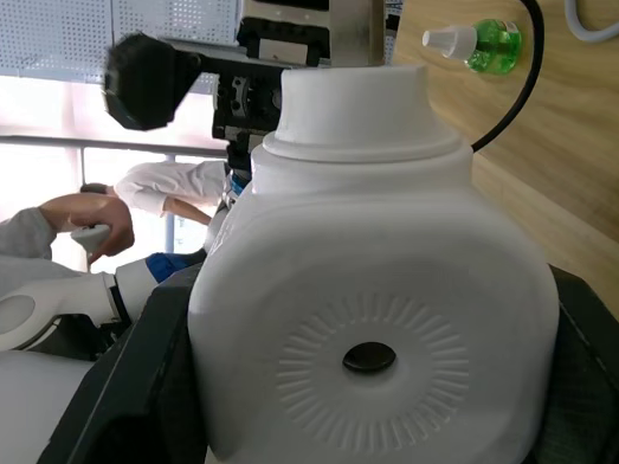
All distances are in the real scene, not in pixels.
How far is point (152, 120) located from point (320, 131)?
0.418ft

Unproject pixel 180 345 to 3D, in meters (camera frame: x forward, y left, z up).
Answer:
(0.069, 0.019, -0.017)

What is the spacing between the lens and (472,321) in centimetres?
6.8

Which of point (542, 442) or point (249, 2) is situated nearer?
point (542, 442)

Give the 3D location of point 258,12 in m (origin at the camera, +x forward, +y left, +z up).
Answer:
(0.192, 0.022, 0.093)

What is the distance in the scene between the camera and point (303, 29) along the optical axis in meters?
0.190

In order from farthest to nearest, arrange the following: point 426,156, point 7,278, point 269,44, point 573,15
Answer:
point 7,278 → point 573,15 → point 269,44 → point 426,156

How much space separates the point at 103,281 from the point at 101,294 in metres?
0.015

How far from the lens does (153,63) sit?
0.569ft

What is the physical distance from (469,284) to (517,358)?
1.5cm

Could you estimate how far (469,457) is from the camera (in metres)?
0.076

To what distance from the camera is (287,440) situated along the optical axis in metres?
0.076

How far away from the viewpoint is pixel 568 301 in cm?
7.2

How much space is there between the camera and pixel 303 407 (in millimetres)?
75

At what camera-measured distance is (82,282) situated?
1.267ft

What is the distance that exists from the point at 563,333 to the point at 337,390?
3.6cm

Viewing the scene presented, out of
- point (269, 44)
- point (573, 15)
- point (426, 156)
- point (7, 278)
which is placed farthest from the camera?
point (7, 278)

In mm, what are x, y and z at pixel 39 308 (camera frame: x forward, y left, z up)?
(352, 206, -58)

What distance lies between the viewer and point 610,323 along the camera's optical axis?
67 millimetres

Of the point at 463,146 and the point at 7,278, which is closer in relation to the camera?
the point at 463,146

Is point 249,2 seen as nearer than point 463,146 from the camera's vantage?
No

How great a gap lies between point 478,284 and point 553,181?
28.4 centimetres
